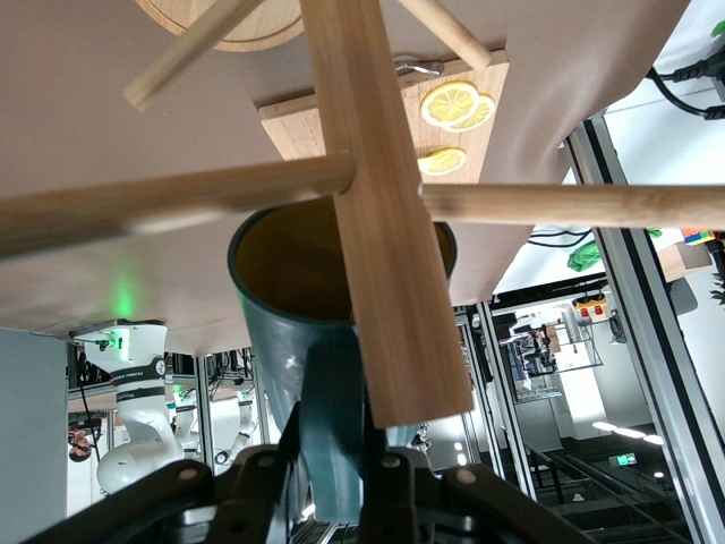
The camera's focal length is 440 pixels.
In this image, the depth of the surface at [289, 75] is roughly 15 inches.
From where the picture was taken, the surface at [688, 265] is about 53 inches away.
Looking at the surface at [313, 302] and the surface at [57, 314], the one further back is the surface at [57, 314].
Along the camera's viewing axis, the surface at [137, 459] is 38 inches out.
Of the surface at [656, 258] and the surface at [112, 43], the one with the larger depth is the surface at [656, 258].
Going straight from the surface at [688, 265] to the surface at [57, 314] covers 68 inches.
